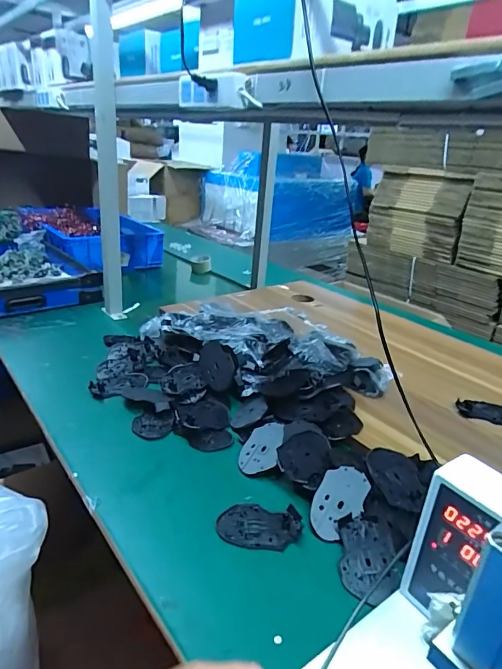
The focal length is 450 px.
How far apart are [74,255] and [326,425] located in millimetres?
1224

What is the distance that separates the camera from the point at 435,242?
1953mm

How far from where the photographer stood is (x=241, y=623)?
0.507 m

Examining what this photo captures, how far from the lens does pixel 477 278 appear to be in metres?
1.849

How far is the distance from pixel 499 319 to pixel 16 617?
6.087 feet

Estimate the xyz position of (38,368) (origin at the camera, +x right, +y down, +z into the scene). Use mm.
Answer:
(-474, 77, 1003)

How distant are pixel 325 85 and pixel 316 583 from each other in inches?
25.43

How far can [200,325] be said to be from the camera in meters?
1.065

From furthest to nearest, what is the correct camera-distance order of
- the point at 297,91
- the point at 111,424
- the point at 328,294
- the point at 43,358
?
the point at 328,294, the point at 43,358, the point at 111,424, the point at 297,91

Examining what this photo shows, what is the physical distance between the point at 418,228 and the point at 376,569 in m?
1.743

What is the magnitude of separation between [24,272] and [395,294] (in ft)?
5.183

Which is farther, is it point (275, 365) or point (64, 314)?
point (64, 314)

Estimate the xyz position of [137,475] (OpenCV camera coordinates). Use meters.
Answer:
(-0.181, 0.224, 0.713)

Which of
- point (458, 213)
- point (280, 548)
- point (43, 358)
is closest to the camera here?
point (280, 548)

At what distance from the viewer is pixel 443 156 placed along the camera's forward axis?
186.9 centimetres

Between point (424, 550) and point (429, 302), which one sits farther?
point (429, 302)

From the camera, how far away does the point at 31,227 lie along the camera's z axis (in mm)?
1788

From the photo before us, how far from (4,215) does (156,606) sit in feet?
6.905

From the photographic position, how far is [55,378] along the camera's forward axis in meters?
0.975

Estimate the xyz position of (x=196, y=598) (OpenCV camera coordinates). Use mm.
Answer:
(-64, 311, 529)

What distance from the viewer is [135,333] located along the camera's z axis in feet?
3.873

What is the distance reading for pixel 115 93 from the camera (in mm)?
1035

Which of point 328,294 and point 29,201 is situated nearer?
point 328,294
